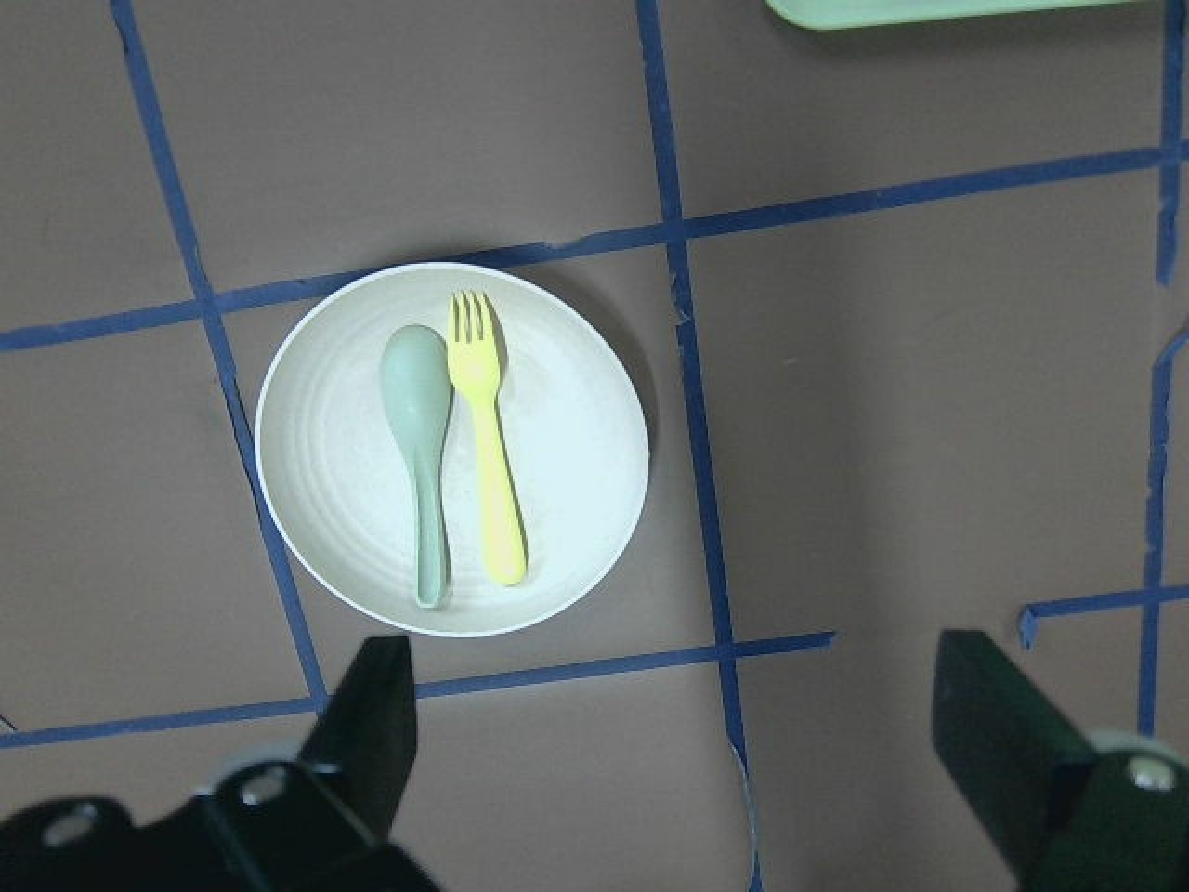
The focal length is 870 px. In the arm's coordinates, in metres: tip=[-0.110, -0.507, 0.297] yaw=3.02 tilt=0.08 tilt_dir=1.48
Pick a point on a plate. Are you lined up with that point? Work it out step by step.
Plate: at (576, 437)
Spot straight below the gripper: (643, 355)
Offset right in the picture ≈ -0.035 m
Offset up in the picture ≈ -0.044 m
Picture right, in the arm's axes = (cos(yaw), sin(yaw)) = (cos(3.02), sin(3.02)) = (-0.993, 0.121)
Picture up, in the arm's axes = (-sin(yaw), cos(yaw)) = (-0.121, -0.993)
Move = offset right * picture right + offset up * picture up = -0.035 * (-0.993, 0.121) + (-0.044) * (-0.121, -0.993) = (0.040, 0.039) m
New position = tip + move = (-0.110, -0.507) + (0.040, 0.039) = (-0.070, -0.468) m
Distance to move = sqrt(0.040^2 + 0.039^2) = 0.056 m
Lined up (within 0.02 m)? 0.056 >= 0.02, so no
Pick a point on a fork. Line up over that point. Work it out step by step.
Fork: at (472, 357)
Spot straight below the gripper: (643, 355)
Offset right in the picture ≈ -0.084 m
Offset up in the picture ≈ 0.004 m
Picture right, in the arm's axes = (cos(yaw), sin(yaw)) = (cos(3.02), sin(3.02)) = (-0.993, 0.121)
Picture up, in the arm's axes = (-sin(yaw), cos(yaw)) = (-0.121, -0.993)
Move = offset right * picture right + offset up * picture up = -0.084 * (-0.993, 0.121) + 0.004 * (-0.121, -0.993) = (0.083, -0.014) m
New position = tip + move = (-0.110, -0.507) + (0.083, -0.014) = (-0.027, -0.521) m
Distance to move = sqrt(0.083^2 + (-0.014)^2) = 0.084 m
Lined up to begin with (within 0.02 m)? 0.084 >= 0.02, so no
